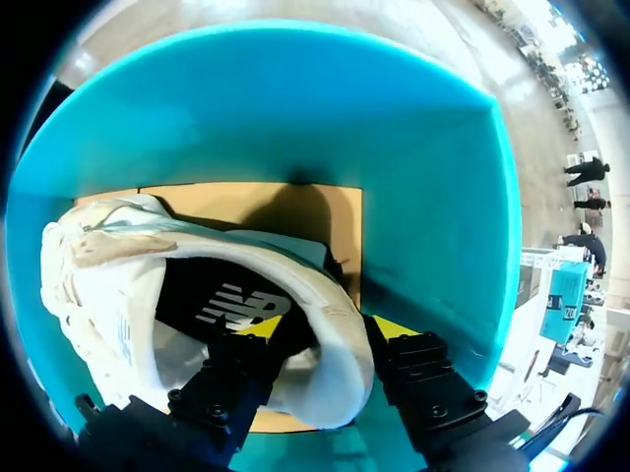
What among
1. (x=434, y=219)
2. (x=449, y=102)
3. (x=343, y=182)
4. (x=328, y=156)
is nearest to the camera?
(x=449, y=102)

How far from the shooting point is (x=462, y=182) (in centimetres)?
6.7

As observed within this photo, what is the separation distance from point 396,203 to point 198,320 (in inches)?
5.75

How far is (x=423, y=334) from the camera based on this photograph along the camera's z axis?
0.08 m

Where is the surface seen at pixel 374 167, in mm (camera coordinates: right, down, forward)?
(29, -48, 125)

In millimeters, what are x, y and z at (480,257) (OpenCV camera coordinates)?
(55, 6, 61)

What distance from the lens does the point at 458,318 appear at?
7.0 centimetres

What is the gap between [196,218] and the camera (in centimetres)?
14.3

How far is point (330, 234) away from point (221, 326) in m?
0.11

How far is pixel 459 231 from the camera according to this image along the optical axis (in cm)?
7.2

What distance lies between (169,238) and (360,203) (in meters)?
0.15

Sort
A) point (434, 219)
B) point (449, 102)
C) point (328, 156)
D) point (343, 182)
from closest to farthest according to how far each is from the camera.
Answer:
point (449, 102) → point (434, 219) → point (328, 156) → point (343, 182)

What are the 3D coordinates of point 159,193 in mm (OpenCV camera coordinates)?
(-148, -42, 133)

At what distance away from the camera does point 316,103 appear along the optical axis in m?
0.06

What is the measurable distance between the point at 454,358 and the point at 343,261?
0.12m

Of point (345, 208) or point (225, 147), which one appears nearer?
point (225, 147)

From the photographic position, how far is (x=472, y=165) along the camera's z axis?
0.06 metres

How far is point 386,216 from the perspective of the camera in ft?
0.44

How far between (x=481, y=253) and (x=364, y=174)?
0.10 meters

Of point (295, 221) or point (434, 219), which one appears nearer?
point (434, 219)

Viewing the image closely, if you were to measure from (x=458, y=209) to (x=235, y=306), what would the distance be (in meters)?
0.13

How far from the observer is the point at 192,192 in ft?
0.46

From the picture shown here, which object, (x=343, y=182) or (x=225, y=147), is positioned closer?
(x=225, y=147)
